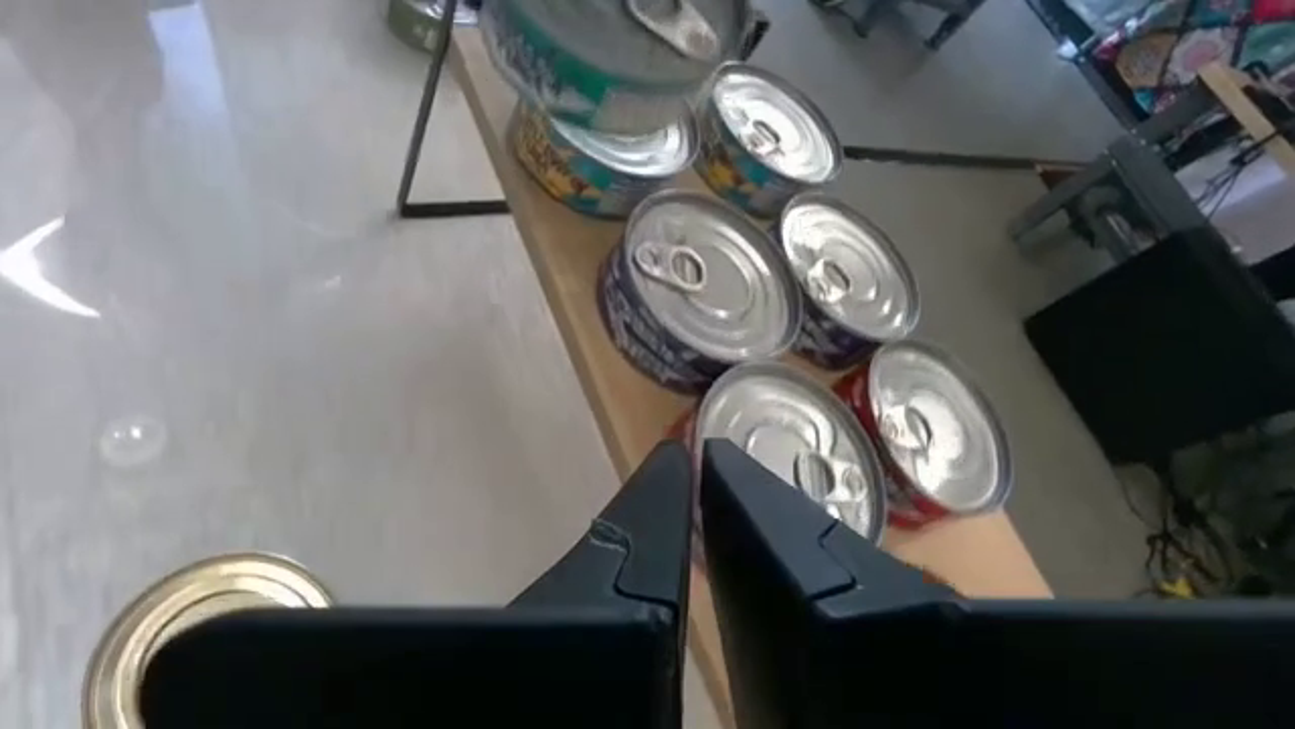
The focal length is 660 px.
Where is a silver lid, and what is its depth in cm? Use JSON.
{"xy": [713, 276], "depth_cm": 28.0}
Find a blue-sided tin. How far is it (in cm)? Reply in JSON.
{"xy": [852, 272], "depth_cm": 32.5}
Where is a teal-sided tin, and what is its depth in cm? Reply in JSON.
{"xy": [610, 61], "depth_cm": 24.7}
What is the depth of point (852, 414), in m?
0.288
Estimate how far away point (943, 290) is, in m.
2.211
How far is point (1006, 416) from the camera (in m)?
2.042
